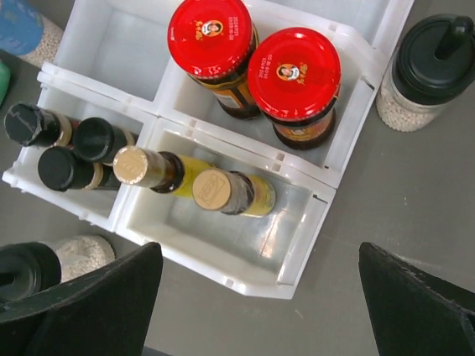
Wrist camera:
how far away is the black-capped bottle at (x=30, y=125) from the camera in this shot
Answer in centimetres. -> around 29.8 centimetres
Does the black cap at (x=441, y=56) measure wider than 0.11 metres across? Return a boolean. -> false
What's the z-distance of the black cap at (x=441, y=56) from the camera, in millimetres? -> around 236 millimetres
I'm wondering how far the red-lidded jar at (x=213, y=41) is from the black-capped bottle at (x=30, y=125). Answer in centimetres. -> around 19.3 centimetres
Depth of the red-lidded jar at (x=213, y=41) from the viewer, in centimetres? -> around 23.9 centimetres
